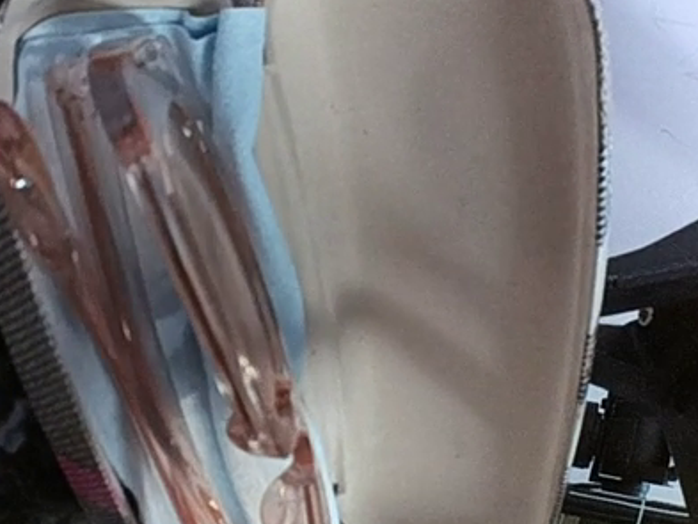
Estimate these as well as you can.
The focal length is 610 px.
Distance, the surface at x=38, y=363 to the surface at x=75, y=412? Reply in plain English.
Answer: About 0.008 metres, straight-line.
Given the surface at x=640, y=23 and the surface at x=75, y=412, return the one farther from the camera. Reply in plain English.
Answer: I'd go with the surface at x=640, y=23.
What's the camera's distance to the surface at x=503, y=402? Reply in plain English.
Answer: I'd estimate 0.102 metres.
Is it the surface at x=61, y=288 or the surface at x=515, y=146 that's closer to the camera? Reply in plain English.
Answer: the surface at x=61, y=288
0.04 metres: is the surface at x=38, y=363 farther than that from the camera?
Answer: Yes.
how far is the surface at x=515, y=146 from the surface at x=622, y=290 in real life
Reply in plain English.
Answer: Roughly 0.057 metres.
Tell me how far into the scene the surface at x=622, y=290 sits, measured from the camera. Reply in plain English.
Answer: Its depth is about 0.125 metres.
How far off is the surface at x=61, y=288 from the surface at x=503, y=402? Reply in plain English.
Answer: approx 0.074 metres
